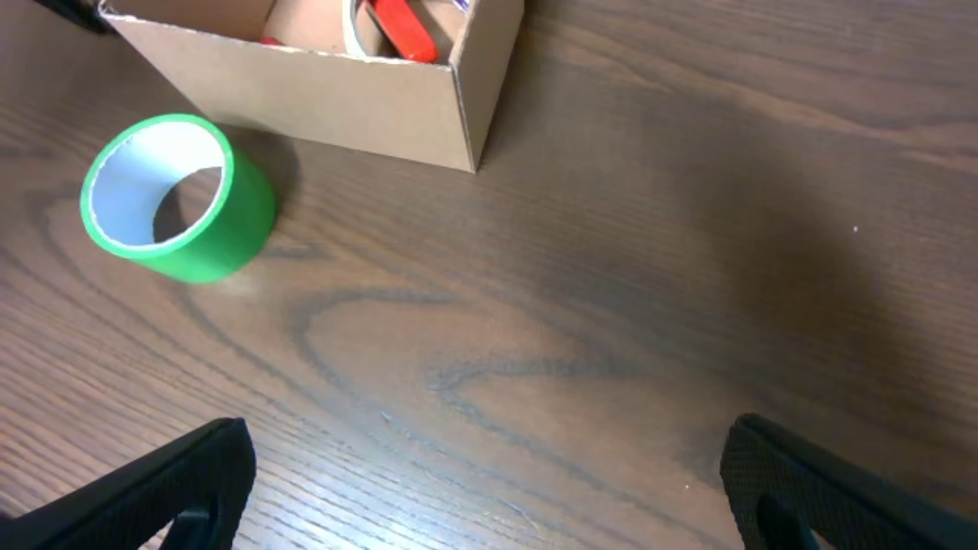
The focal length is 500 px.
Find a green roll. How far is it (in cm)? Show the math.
Position in the image: (174, 145)
Opposite edges: (112, 141), (239, 268)
Apparent span = sqrt((239 - 112)^2 + (268 - 141)^2) = 180 px
Real span ≈ 10.0 cm
Distance from the camera = focal length * real span / apparent span = 500 * 10.0 / 180 = 27.8 cm
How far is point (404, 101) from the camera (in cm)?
25.1
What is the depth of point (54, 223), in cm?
32.7
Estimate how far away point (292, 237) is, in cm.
31.0
